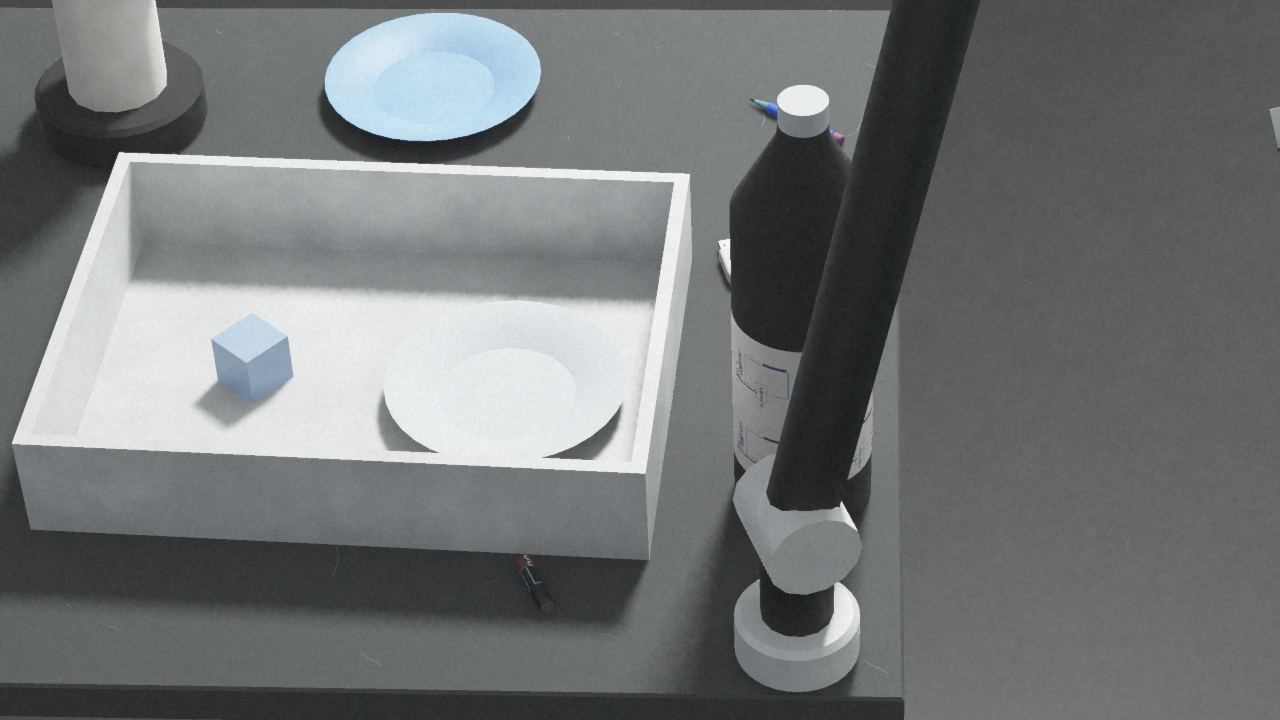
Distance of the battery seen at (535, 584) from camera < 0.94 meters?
No.
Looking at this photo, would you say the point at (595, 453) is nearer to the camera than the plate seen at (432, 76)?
Yes.
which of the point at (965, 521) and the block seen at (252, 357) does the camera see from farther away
The point at (965, 521).
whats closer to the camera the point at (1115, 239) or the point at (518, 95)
The point at (518, 95).
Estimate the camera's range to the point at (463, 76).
2.40 meters.
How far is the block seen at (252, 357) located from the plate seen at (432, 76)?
0.37 meters.
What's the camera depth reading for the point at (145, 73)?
2.32 meters.
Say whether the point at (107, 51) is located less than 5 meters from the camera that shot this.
Yes.
